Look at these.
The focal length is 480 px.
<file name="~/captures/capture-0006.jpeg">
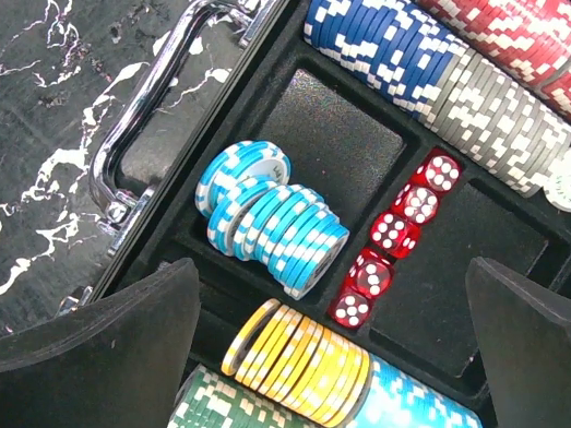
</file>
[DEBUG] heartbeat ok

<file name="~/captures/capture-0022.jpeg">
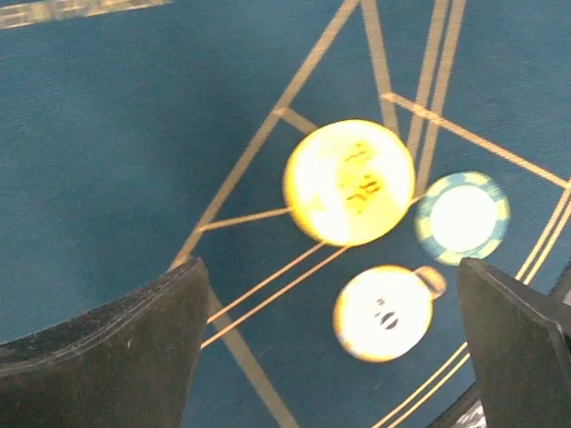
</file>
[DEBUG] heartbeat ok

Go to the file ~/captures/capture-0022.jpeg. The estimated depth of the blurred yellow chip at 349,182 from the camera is 19.1 centimeters.
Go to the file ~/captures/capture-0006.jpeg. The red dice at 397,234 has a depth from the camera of 22.1 centimeters.
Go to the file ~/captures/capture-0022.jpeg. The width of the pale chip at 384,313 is 4.5 centimeters.
